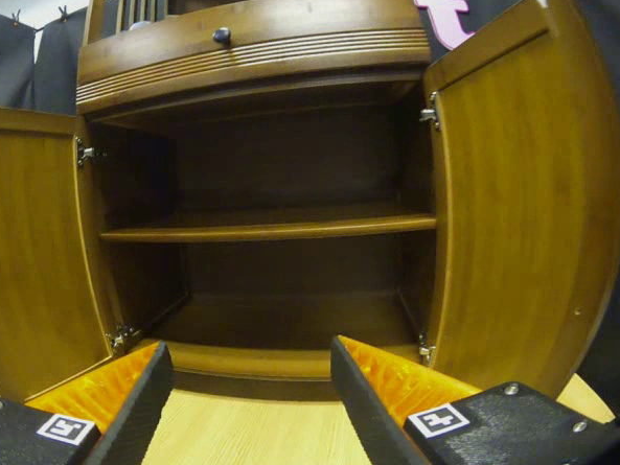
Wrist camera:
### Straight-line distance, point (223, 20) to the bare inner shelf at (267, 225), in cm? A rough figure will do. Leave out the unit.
37

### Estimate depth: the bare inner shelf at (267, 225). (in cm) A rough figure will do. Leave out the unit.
51

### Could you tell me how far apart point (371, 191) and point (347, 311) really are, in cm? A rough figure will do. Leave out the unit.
34

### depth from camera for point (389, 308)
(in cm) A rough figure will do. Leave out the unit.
80

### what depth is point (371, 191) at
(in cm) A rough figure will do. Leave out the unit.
83

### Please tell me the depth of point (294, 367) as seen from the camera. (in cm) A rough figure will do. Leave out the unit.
57

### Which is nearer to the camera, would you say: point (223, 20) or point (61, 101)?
point (223, 20)

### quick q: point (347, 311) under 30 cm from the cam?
nope

